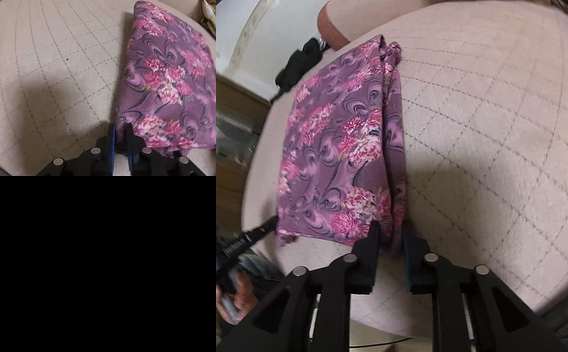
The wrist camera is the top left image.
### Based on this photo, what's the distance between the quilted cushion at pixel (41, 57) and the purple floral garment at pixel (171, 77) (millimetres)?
188

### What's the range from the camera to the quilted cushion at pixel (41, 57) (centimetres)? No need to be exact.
16

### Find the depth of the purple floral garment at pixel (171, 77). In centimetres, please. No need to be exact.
14

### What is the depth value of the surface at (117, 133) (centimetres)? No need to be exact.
12

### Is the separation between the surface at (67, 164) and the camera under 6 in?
Yep

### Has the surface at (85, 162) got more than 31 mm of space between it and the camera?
Yep

